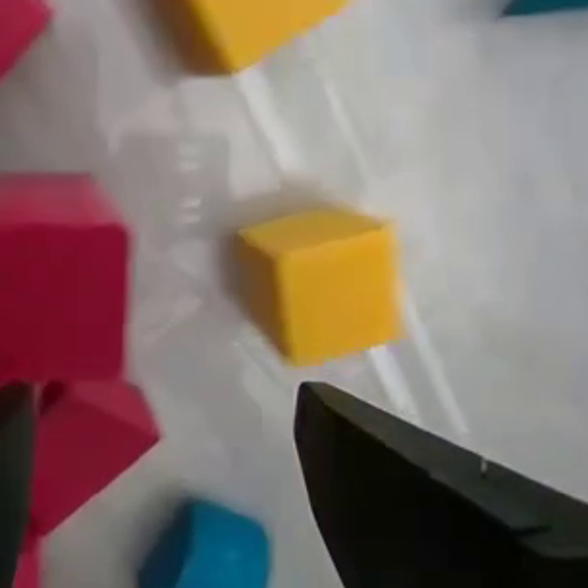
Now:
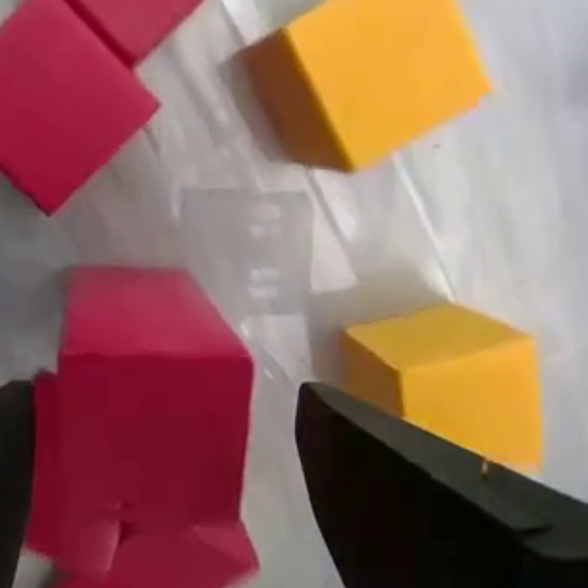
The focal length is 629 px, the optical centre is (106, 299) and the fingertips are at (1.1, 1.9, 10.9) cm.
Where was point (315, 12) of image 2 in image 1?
out of view
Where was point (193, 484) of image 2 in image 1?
[87, 340]
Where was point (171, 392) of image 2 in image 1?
[62, 260]
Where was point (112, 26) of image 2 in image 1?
out of view
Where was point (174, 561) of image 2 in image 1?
[88, 436]
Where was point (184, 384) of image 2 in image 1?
[73, 253]
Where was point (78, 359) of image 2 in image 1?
out of view
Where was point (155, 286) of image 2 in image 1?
[58, 183]
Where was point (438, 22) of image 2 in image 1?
out of view
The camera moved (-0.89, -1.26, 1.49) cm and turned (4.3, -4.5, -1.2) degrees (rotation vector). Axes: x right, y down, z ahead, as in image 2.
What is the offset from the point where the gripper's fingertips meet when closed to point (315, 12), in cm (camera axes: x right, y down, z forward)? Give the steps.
In image 1: out of view, so can't triangulate
Depth: about 11.2 cm
Right of the camera = (x - centre x) * depth / focal length = (315 - 106) * 11.2 / 629 = 3.7 cm
Down from the camera = (y - centre y) * depth / focal length = (12 - 299) * 11.2 / 629 = -5.1 cm
Offset = (right, down, depth) - fingertips = (3.7, -5.1, 11.2) - (1.1, 1.9, 10.9) = (2.6, -7.0, 0.3) cm
Would closing now pinch that exact spot? no
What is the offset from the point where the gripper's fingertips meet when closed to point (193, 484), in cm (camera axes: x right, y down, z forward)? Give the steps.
In image 1: (87, 340)
Lens distortion: small
With the camera's turn undone = (87, 340) rotated by (-4.3, 4.5, 1.2) degrees = (135, 388)
Disparity in y = 388 - 484 = -96 px
Pixels from centre = 388 - 299 = 89 px
Depth = (focal length * move down - pixels from centre * move ahead) / disparity = (629 * (-1.26) - 89 * 1.49) / (-96) = (-792.54 - 132.61) / (-96) = -925.15 / (-96) = 9.6 cm
Right of the camera = (x - centre x) * depth / focal length = (193 - 106) * 9.6 / 629 = 1.3 cm
Down from the camera = (y - centre y) * depth / focal length = (484 - 299) * 9.6 / 629 = 2.8 cm
Offset = (right, down, depth) - fingertips = (1.3, 2.8, 9.6) - (1.1, 1.9, 10.9) = (0.2, 0.9, -1.3) cm
Would closing now pinch that exact spot? yes
